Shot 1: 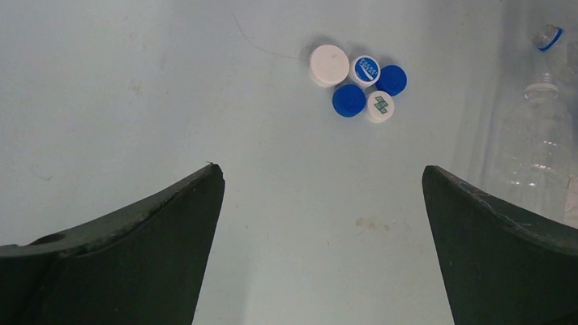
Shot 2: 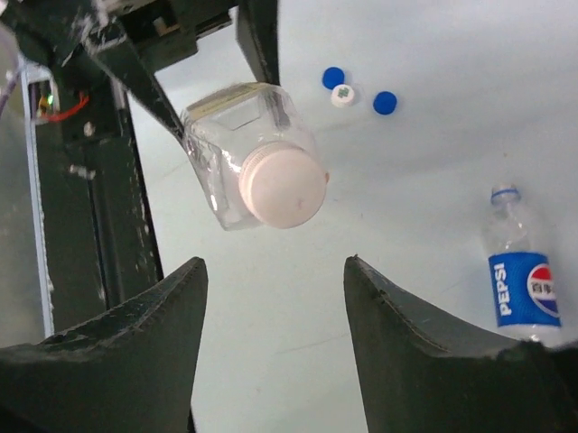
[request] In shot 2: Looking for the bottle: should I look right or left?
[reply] right
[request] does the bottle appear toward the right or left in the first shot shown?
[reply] right
